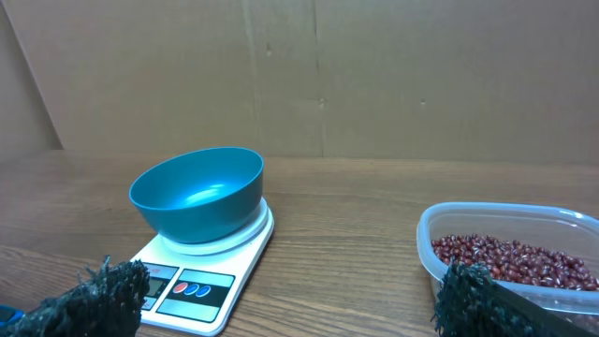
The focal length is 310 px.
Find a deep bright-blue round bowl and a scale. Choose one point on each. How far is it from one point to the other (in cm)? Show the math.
Deep bright-blue round bowl: pixel (197, 195), depth ≈ 45.4 cm
Scale: pixel (200, 272), depth ≈ 34.0 cm
Difference in the image plane ≈ 8.7 cm
Depth difference = 45.4 − 34.0 = 11.4 cm
Straight-line distance = √(difference in the image plane² + depth difference²) = √(8.7² + 11.4²) = 14.3 cm
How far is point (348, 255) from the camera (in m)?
0.373
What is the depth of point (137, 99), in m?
0.746
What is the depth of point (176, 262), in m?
0.357
